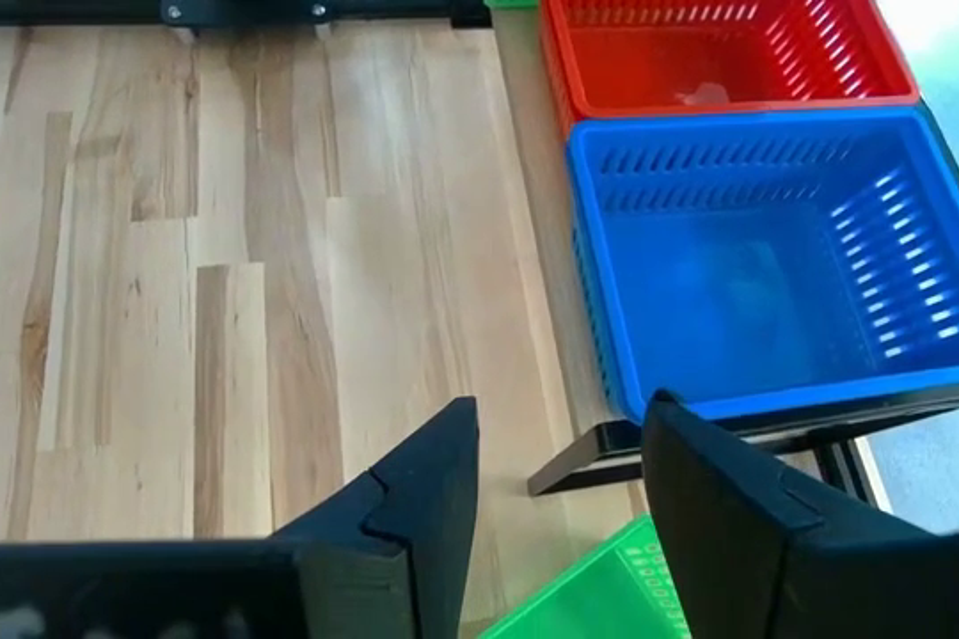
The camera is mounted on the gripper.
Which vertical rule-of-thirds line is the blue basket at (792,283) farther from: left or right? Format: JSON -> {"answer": "left"}
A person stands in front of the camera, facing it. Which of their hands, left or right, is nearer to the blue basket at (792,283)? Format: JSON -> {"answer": "left"}
